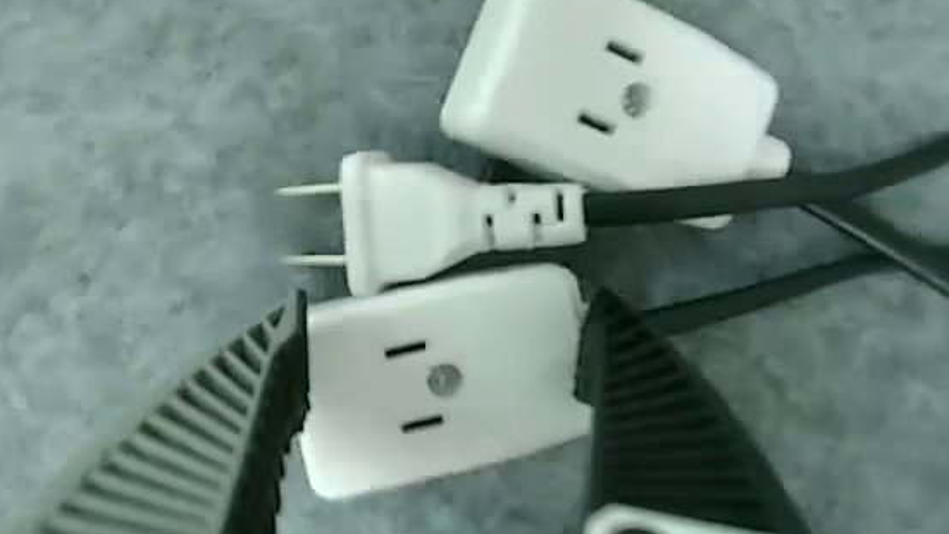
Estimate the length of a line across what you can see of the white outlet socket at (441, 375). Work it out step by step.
Actual size ≈ 3.0 cm
Endpoints: (425, 286), (460, 471)
Size in the image = √((460 − 425)² + (471 − 286)²) = 188 px
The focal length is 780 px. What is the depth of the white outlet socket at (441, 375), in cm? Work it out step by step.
Distance from the camera = focal length × actual size ÷ size in the image = 780 × 3.0 ÷ 188 = 12.4 cm
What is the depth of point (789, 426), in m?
0.141
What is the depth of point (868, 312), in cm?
14.2
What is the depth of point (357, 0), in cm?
14.8
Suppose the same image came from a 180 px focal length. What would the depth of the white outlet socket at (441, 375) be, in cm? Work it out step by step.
Distance from the camera = focal length × actual size ÷ size in the image = 180 × 3.0 ÷ 188 = 2.9 cm
